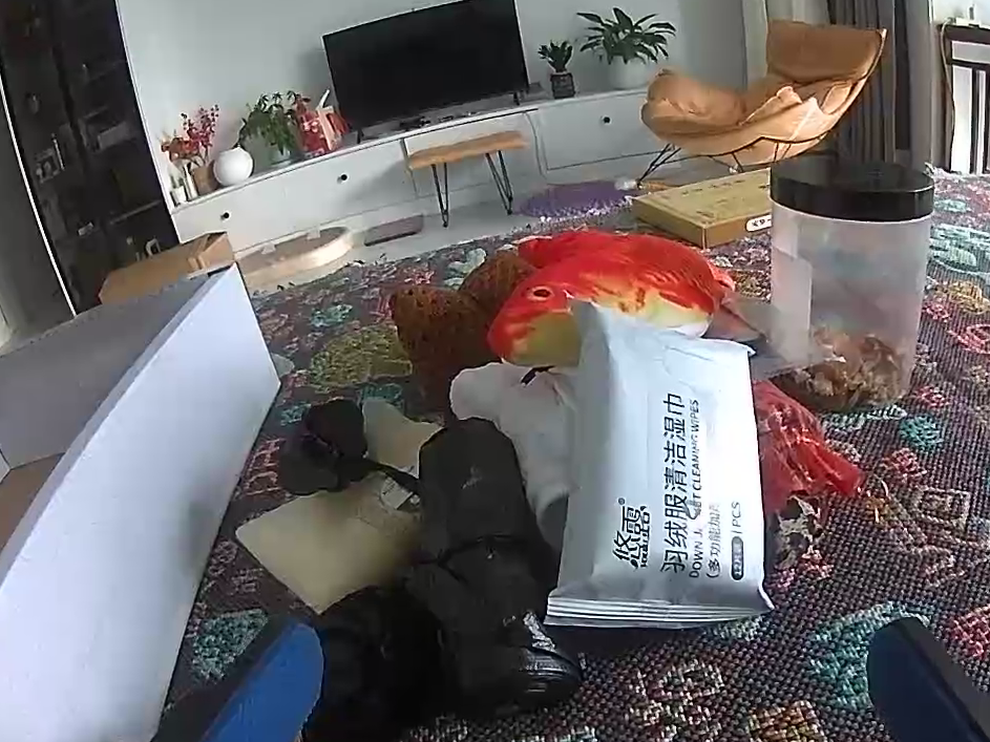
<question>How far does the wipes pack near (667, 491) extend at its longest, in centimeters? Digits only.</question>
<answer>10.7</answer>
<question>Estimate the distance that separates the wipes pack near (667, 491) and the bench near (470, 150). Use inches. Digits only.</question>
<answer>98.6</answer>
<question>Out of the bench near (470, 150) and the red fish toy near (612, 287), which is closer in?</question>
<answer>red fish toy</answer>
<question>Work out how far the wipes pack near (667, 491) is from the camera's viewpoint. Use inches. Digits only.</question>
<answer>8.3</answer>
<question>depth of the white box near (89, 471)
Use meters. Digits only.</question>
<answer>0.201</answer>
